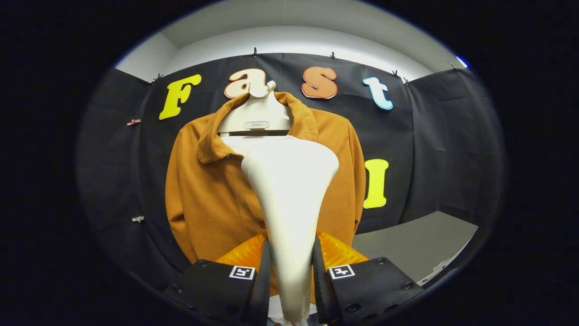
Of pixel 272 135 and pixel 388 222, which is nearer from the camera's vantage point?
pixel 272 135

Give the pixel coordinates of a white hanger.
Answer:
(256,115)

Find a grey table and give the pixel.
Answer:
(416, 249)

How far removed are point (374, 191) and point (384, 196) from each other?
10.6 cm

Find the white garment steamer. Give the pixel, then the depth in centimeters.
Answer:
(289, 190), 11.6 centimeters

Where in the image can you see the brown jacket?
[212, 190]

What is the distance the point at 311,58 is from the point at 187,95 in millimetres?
772

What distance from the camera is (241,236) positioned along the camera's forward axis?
0.25 m

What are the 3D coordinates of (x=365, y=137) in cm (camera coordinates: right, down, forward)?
(40.7, -20.1, 74.1)

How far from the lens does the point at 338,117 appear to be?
0.944 feet

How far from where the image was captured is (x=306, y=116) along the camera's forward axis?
0.846 feet

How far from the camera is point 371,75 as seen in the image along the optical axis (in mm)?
713

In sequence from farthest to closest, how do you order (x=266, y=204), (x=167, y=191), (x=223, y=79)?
(x=223, y=79) > (x=167, y=191) > (x=266, y=204)

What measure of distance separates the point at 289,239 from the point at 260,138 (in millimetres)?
207

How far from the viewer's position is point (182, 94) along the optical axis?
0.55m

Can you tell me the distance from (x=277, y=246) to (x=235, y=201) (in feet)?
0.56

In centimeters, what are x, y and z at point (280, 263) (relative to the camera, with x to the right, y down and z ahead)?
(-1.0, 9.0, 9.9)

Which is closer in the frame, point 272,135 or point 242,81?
point 272,135

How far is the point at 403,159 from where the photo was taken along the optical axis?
78.2cm

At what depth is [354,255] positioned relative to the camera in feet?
0.27

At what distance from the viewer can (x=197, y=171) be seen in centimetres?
24.1
